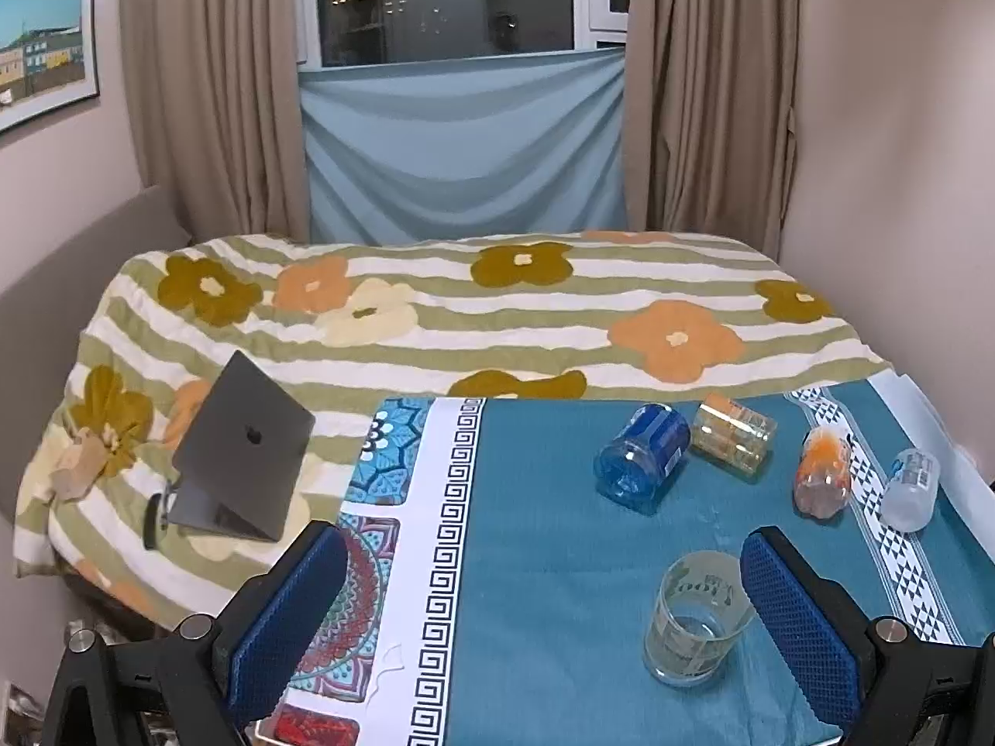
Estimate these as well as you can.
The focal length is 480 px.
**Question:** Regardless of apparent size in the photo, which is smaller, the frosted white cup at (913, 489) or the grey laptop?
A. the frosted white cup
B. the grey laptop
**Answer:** A

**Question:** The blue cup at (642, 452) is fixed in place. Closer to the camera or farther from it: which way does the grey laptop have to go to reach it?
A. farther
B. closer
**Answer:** B

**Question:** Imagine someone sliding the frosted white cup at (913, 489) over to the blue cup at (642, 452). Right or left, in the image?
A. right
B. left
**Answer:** B

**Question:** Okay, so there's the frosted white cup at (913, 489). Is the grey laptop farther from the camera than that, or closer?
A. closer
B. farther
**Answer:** B

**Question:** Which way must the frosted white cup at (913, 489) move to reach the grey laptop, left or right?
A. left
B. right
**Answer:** A

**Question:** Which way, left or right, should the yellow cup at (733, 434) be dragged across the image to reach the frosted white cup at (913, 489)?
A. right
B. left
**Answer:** A

